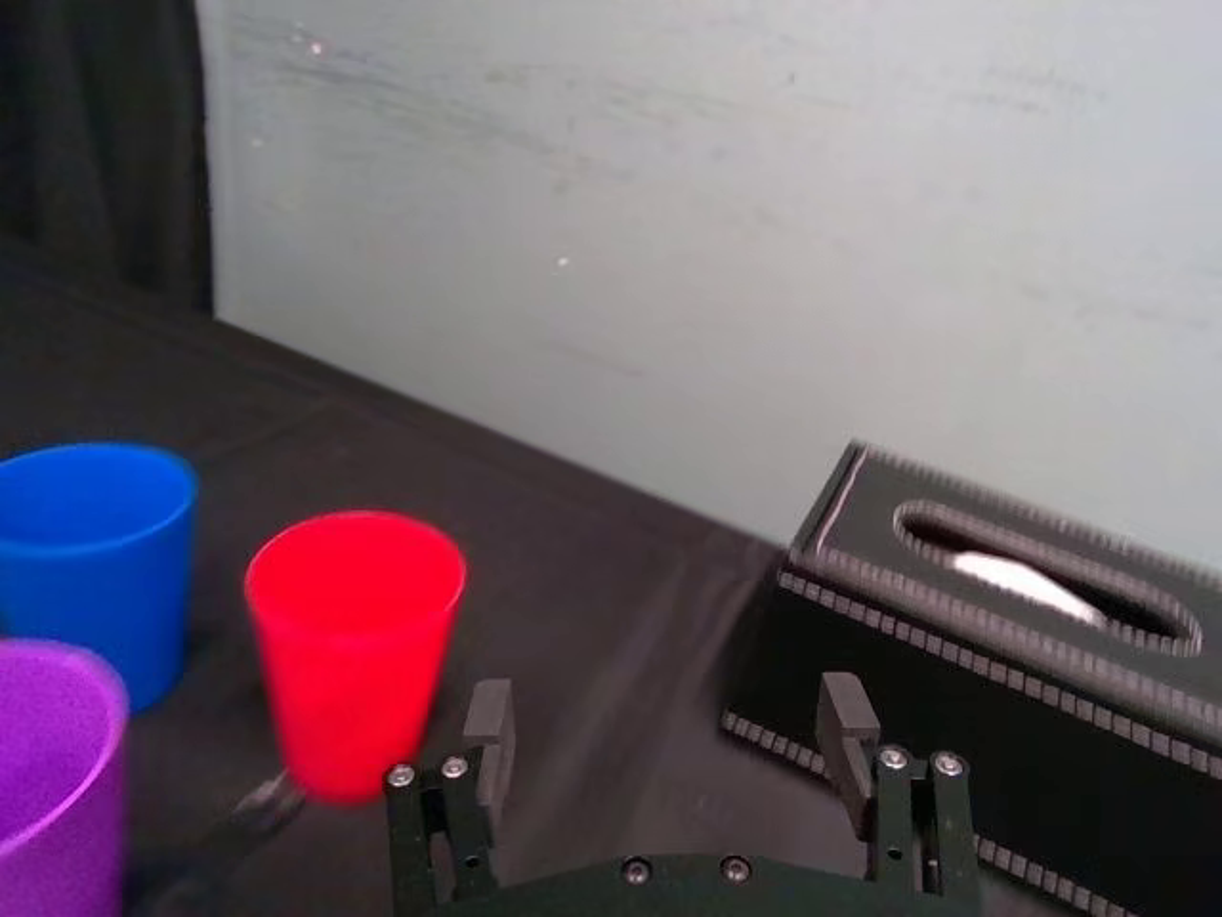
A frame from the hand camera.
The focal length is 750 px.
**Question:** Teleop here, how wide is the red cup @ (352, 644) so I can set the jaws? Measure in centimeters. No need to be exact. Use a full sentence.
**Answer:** In reality, the red cup @ (352, 644) is 6 centimeters wide.

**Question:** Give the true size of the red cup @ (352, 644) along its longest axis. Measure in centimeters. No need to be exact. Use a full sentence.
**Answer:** The estimate for the length of the red cup @ (352, 644) is 9 centimeters.

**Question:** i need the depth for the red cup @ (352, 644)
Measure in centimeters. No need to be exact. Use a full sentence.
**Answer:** The distance between the lens and the red cup @ (352, 644) is 21 centimeters.

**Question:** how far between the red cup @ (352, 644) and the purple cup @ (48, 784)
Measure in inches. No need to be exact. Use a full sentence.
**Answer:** The real-world distance between the red cup @ (352, 644) and the purple cup @ (48, 784) is approximately 4 inches.

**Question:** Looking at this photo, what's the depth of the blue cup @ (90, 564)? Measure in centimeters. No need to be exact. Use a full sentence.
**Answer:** From where the picture was taken, the blue cup @ (90, 564) is about 22 centimeters away.

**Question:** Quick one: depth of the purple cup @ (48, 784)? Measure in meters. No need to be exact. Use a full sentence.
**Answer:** The purple cup @ (48, 784) has a depth from the camera of 0.20 meters.

